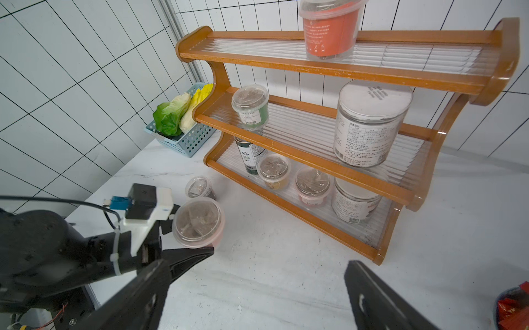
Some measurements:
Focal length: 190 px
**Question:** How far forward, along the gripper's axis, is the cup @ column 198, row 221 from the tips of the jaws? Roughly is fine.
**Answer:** It's 17 cm.

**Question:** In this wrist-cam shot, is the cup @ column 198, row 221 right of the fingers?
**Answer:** no

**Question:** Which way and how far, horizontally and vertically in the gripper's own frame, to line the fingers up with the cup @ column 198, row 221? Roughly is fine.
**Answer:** You'd move 10 cm left and 12 cm down.

